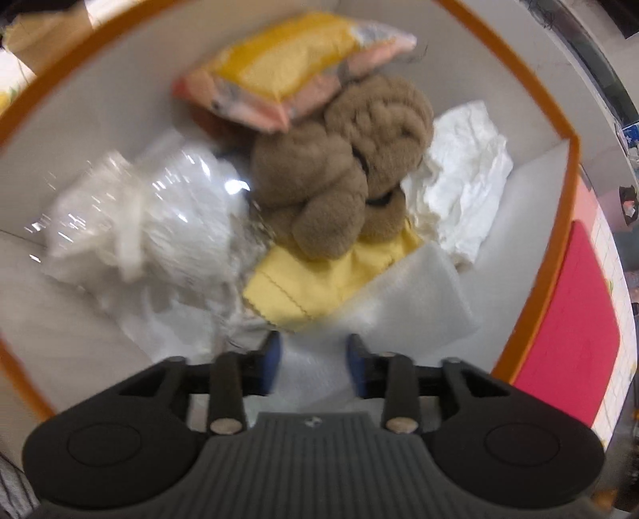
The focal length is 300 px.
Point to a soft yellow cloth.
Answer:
(319, 279)

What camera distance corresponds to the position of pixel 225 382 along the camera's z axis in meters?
0.071

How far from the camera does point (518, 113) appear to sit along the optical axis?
0.528ft

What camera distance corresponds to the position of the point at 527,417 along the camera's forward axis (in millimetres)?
51

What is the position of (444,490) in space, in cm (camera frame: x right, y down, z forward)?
(2.3, 4.0, 3.9)

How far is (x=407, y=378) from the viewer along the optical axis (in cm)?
7.5

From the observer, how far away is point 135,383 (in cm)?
6.6

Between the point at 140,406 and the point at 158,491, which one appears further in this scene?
the point at 140,406

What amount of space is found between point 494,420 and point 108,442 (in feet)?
0.278

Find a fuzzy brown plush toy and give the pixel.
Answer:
(343,168)

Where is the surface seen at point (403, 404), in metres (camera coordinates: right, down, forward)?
(0.021, 0.032, 0.063)

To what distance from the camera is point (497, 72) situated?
14.9 centimetres

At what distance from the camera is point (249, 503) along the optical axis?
0.123 ft

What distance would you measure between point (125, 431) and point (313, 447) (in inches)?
1.61

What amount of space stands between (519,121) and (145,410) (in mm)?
264

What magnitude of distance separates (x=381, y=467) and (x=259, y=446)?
0.024m

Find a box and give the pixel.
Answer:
(555, 223)

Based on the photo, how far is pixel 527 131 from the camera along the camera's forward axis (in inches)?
6.60
